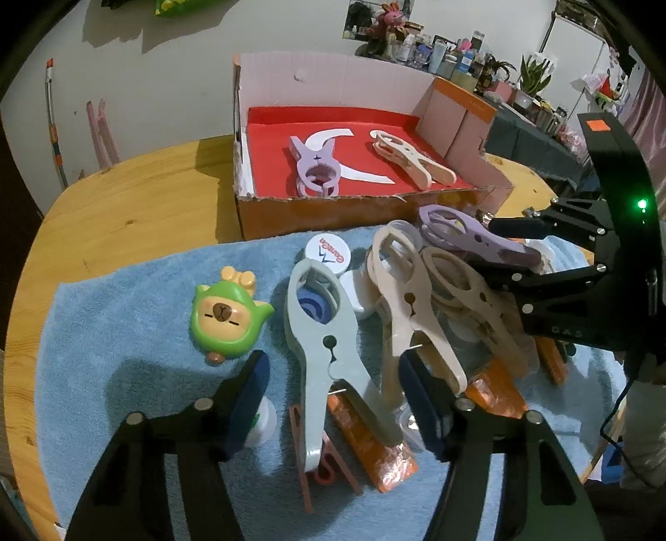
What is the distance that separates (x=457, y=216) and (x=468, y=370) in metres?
0.118

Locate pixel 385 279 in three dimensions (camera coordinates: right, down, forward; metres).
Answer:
(0.030, -0.007, 0.148)

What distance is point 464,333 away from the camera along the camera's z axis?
0.518 feet

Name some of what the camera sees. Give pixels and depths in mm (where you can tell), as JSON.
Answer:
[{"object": "pink peg", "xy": [321, 470]}, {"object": "blue towel", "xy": [125, 333], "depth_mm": 129}, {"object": "grey clip", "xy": [329, 333], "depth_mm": 129}, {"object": "beige clips", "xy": [416, 308], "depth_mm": 142}, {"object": "wooden desk", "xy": [125, 200], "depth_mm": 194}, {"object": "orange sachet", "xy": [375, 450], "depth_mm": 117}]

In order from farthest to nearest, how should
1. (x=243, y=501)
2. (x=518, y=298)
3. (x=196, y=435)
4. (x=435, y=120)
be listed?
(x=435, y=120) > (x=518, y=298) > (x=243, y=501) > (x=196, y=435)

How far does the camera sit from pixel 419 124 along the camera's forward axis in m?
0.326

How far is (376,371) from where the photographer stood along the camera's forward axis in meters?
0.147

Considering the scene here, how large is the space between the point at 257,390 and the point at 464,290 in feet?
0.445

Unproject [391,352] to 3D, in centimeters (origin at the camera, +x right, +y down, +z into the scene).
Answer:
(3.0, 3.2, 13.1)

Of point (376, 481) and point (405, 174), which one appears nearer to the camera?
point (376, 481)

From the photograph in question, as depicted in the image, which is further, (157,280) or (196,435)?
(157,280)

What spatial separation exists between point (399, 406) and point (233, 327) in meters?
0.098

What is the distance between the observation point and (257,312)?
13.0 centimetres

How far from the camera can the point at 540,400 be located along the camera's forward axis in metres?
0.148

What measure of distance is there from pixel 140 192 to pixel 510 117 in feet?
3.397

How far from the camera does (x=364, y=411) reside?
0.119 m

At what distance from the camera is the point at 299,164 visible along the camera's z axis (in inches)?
7.77

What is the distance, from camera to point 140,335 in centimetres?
13.2
